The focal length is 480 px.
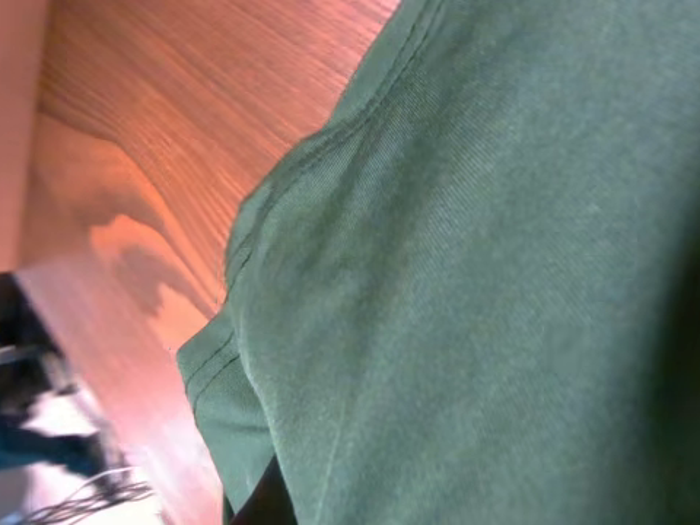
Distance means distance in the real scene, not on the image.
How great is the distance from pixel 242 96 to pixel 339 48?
67 mm

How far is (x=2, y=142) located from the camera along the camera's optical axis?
1.327 ft

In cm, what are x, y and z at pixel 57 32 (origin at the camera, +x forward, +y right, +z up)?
(35.9, -22.1, 17.4)

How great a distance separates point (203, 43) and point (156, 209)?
114 millimetres

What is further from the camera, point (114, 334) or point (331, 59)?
point (114, 334)

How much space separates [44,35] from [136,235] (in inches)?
7.08

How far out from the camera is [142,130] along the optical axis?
1.034 ft

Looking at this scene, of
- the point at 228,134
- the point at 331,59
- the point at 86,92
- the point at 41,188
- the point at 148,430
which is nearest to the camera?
the point at 331,59

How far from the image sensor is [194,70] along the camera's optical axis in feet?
0.900

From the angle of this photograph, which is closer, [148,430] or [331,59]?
[331,59]

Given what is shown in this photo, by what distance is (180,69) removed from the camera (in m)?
0.282

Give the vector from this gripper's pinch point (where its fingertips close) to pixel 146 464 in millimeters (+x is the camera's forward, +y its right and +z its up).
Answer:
(303, -172, -136)

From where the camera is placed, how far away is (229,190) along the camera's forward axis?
274 mm

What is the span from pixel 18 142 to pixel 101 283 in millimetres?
151

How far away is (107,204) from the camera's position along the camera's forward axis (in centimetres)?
36.0

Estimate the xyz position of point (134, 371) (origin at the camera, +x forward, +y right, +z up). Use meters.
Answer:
(0.381, -0.172, -0.087)

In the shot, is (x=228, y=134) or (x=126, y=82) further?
(x=126, y=82)

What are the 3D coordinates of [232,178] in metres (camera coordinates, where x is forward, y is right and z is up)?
(0.271, -0.067, 0.048)

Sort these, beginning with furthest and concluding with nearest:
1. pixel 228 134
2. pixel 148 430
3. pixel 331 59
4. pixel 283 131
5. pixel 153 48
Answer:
pixel 148 430 > pixel 153 48 > pixel 228 134 > pixel 283 131 > pixel 331 59

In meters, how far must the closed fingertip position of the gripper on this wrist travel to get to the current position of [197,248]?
0.233

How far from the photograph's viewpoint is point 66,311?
438 mm

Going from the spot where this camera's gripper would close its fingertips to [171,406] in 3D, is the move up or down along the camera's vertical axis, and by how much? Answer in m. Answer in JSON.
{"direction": "down", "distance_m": 0.074}

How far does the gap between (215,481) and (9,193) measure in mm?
323

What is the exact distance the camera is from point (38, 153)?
0.415m

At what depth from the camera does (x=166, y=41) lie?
0.285 m

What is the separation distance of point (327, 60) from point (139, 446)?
350 mm
